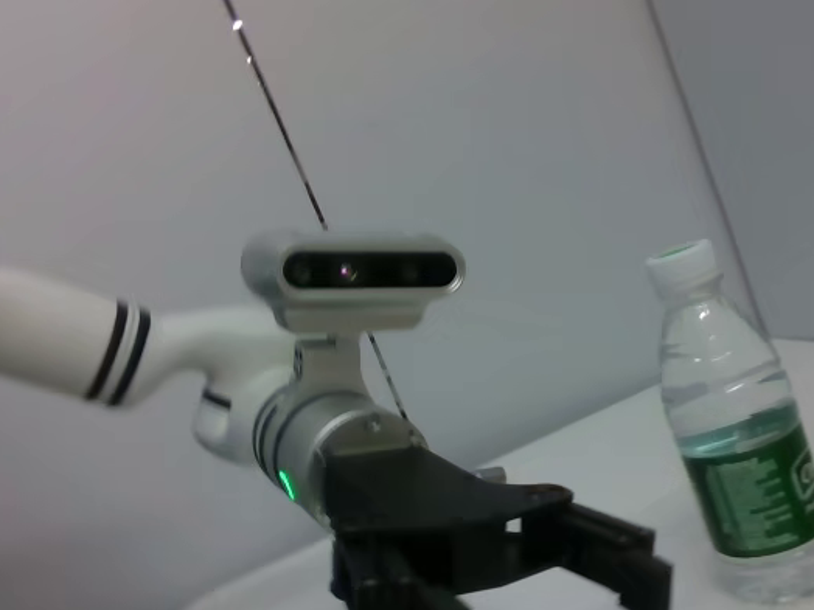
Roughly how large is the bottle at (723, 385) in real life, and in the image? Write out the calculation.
Actual size: about 17.7 cm
Edge pixels: (681, 248), (790, 599)
Size in the image = sqrt((790 - 681)^2 + (599 - 248)^2) = 368 px
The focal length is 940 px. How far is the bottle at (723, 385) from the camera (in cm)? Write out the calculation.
Distance from the camera = focal length * actual size / size in the image = 940 * 17.7 / 368 = 45.2 cm
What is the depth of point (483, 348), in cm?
88.8
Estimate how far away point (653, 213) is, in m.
0.905
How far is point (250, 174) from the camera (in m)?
0.811
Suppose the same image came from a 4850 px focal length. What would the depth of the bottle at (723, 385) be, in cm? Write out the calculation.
Distance from the camera = focal length * actual size / size in the image = 4850 * 17.7 / 368 = 233.3 cm
